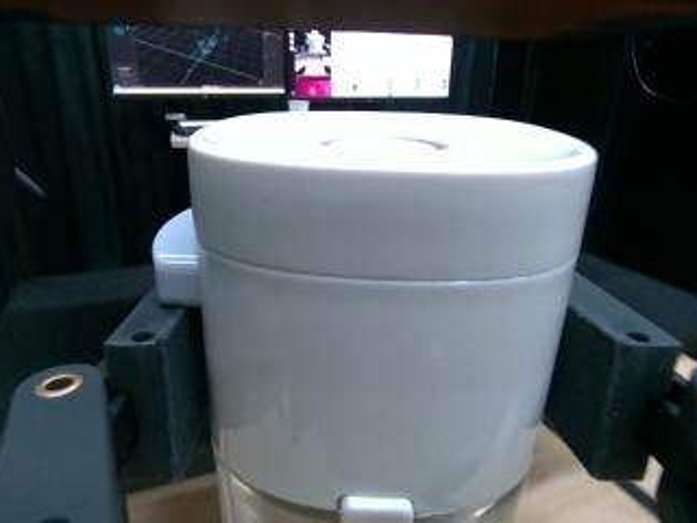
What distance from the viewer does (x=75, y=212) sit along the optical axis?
169.2 centimetres

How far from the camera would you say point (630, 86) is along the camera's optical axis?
4.465 ft

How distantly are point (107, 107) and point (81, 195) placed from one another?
1.094ft

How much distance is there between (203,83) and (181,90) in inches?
3.37

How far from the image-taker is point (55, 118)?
1.590 meters

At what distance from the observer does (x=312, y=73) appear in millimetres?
1718

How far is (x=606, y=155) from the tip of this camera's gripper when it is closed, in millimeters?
1507

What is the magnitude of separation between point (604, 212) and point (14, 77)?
195.0cm

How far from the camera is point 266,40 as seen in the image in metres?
1.799

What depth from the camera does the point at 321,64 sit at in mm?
1705

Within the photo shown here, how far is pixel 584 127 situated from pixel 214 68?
4.178ft

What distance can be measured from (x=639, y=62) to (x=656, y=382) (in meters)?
1.574

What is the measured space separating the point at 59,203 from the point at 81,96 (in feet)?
1.286

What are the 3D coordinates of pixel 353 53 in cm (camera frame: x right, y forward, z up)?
(1.6, 167.0, 73.4)

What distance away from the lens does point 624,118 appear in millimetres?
1378

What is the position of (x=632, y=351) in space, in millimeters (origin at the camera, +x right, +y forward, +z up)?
(41, 70, -13)

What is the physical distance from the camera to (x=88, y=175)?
66.10 inches

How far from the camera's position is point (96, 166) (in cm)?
168.5

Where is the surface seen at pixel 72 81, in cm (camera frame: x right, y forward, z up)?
(-96.5, 158.6, 62.9)

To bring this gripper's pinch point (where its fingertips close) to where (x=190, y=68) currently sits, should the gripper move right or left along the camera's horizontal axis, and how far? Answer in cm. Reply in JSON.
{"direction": "left", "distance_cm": 58.4}
